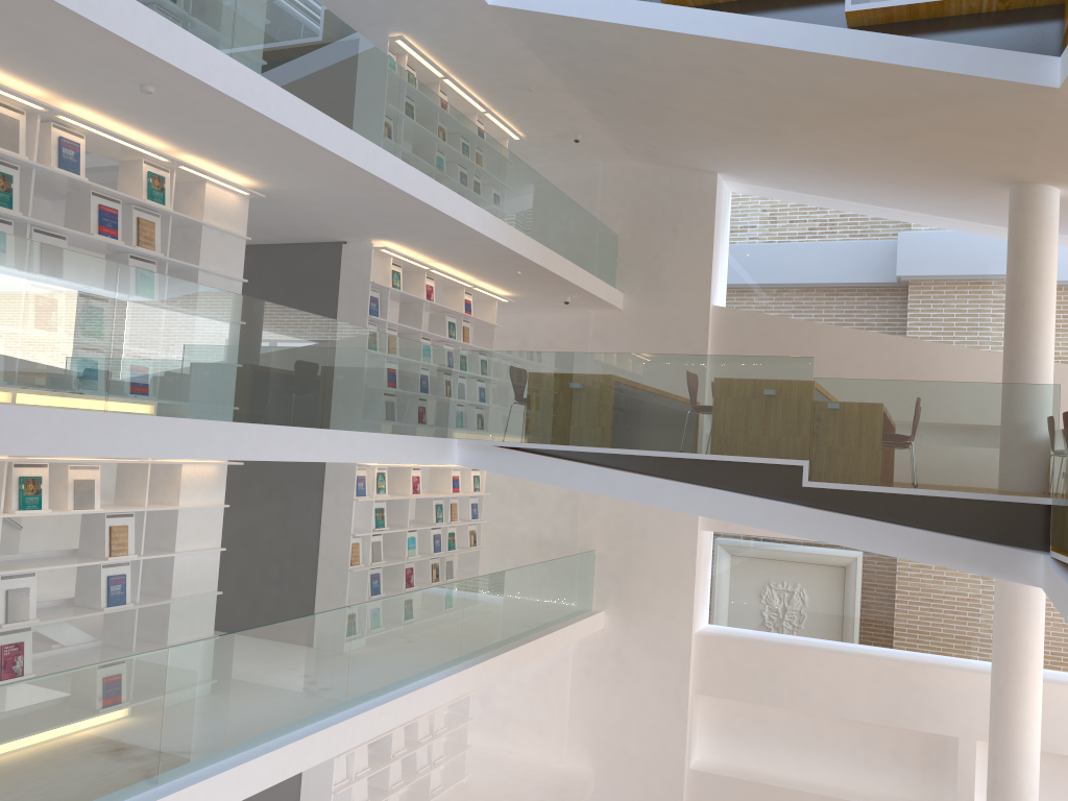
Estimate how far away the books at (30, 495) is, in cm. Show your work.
Opposite edges: (30, 476), (30, 510)
Actual size ≈ 20.2 cm
Size in the image = 510 − 476 = 34 px
Focal length ≈ 920 px
Distance from the camera = focal length × actual size / size in the image = 920 × 20.2 / 34 = 546.6 cm
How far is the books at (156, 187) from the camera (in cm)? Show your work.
Opposite edges: (156, 172), (155, 203)
Actual size ≈ 20.9 cm
Size in the image = √((156 − 155)² + (203 − 172)²) = 31 px
Distance from the camera = focal length × actual size / size in the image = 920 × 20.9 / 31 = 620.3 cm
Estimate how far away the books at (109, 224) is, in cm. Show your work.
Opposite edges: (107, 205), (107, 236)
Actual size ≈ 20.1 cm
Size in the image = 236 − 205 = 31 px
Distance from the camera = focal length × actual size / size in the image = 920 × 20.1 / 31 = 596.5 cm
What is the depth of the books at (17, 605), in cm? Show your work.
Opposite edges: (17, 588), (17, 622)
Actual size ≈ 20.3 cm
Size in the image = 622 − 588 = 34 px
Distance from the camera = focal length × actual size / size in the image = 920 × 20.3 / 34 = 549.3 cm
